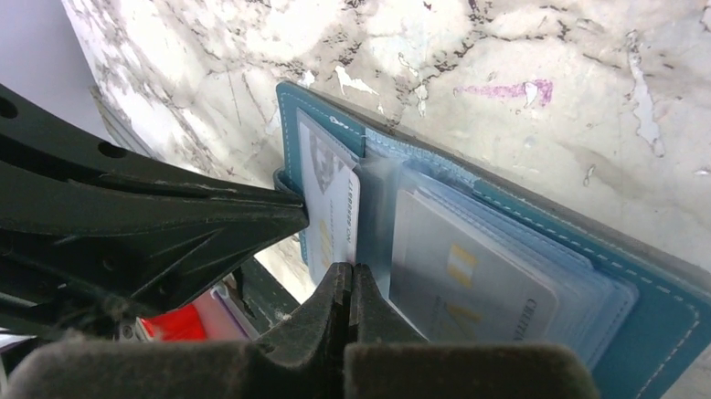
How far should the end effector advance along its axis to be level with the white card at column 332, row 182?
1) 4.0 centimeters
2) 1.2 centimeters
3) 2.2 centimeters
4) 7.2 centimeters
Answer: 3)
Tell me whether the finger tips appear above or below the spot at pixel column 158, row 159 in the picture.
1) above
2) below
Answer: 2)
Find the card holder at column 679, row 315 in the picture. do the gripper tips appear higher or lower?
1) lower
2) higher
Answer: 2)
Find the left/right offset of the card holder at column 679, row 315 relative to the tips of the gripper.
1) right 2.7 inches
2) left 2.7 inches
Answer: 1)
